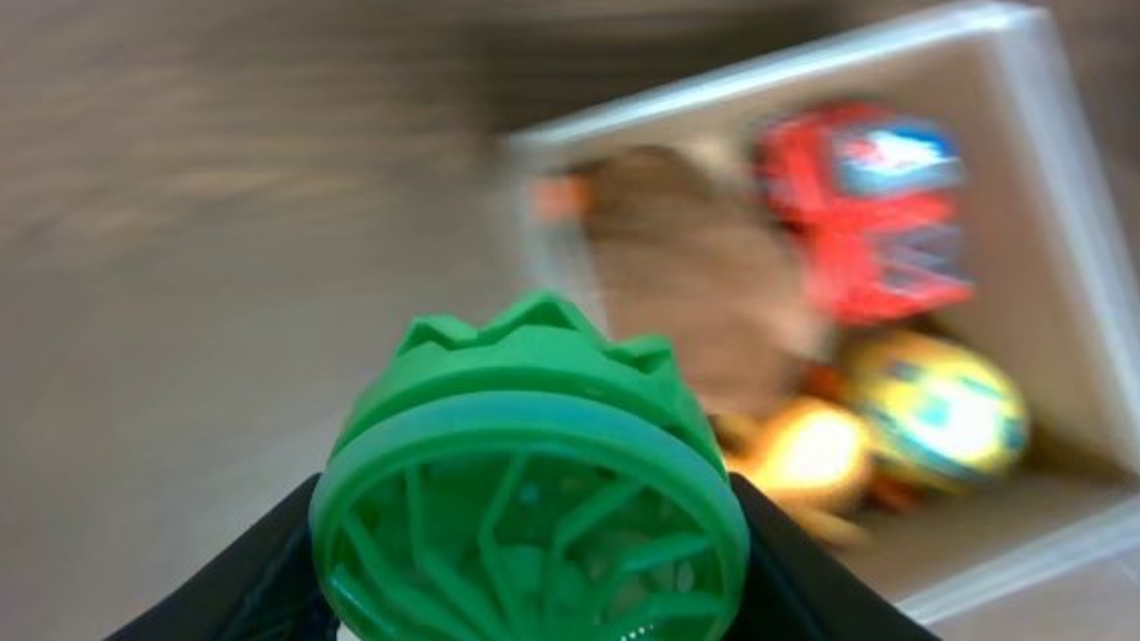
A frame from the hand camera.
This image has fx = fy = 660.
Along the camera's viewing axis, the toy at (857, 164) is 26 cm out.
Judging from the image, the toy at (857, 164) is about 9 cm long.
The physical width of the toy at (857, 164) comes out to 6 cm.
